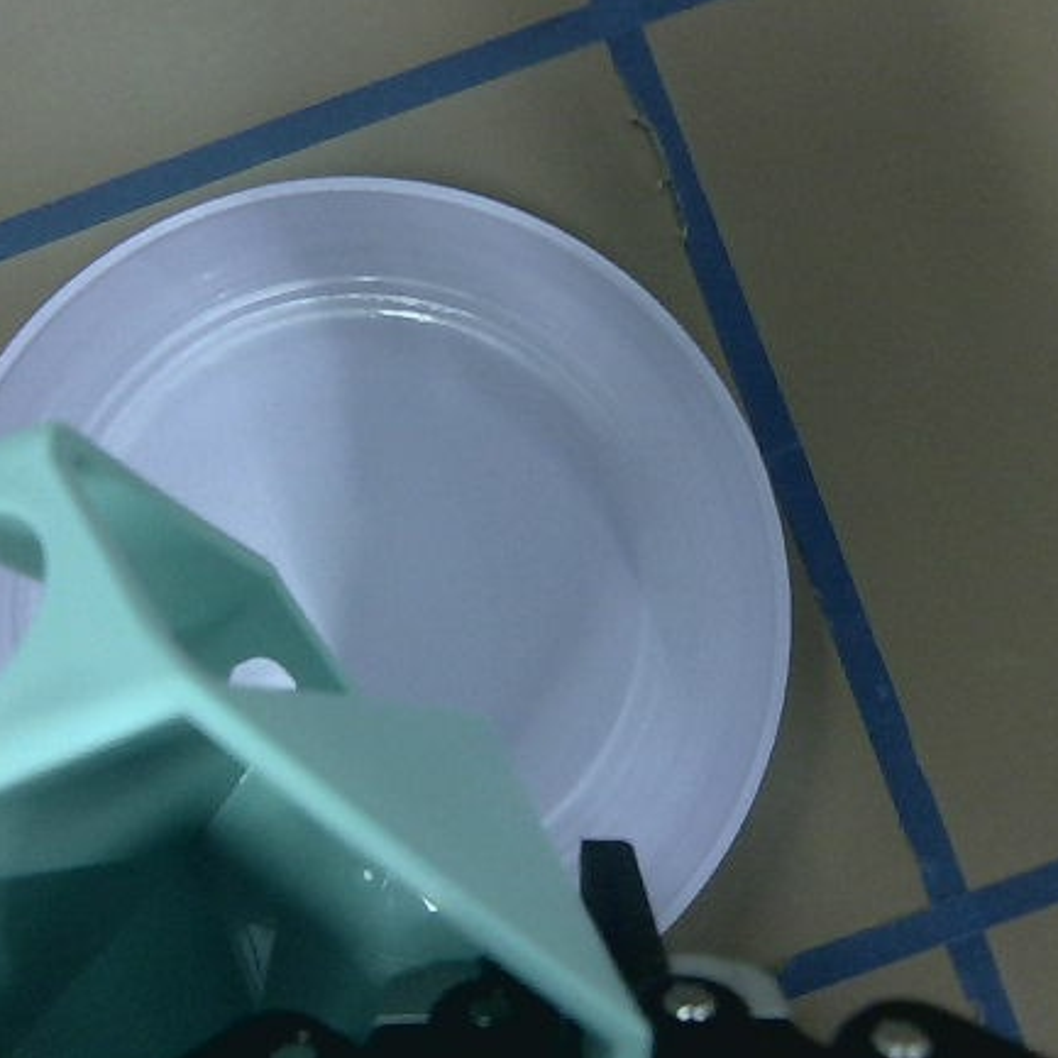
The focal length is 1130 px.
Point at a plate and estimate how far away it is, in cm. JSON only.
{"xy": [399, 384], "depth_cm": 28.1}
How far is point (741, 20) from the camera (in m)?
0.29
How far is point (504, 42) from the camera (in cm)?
28.8
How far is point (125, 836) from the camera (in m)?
0.15
